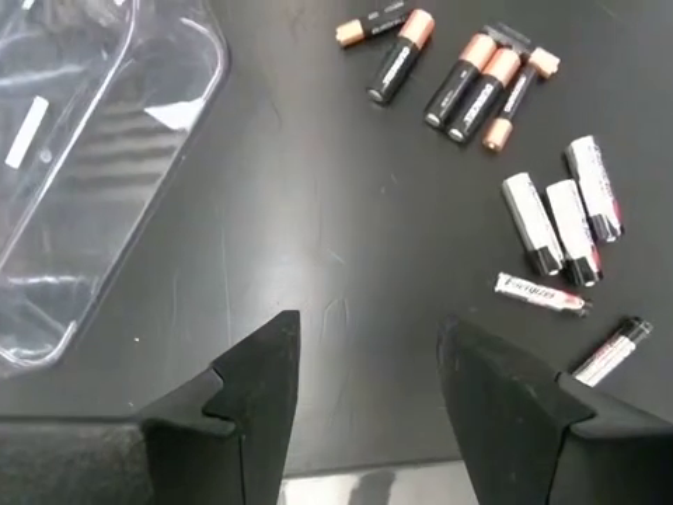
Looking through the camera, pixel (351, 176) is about 24 centimetres away.
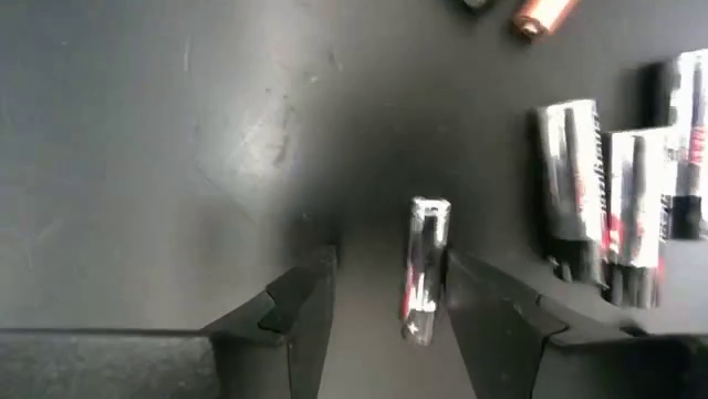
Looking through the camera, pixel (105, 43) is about 10 centimetres away.
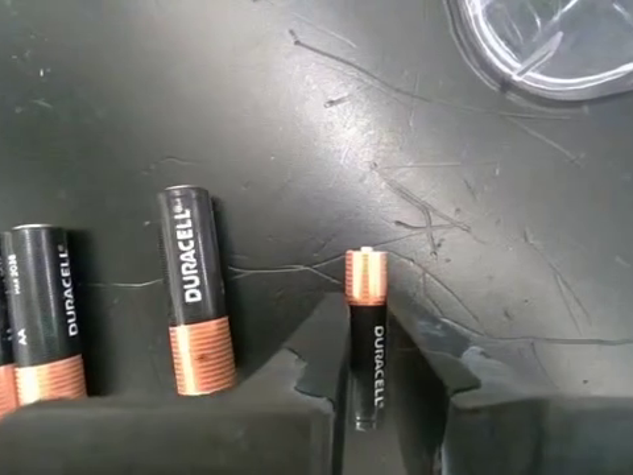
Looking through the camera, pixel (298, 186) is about 11 centimetres away.
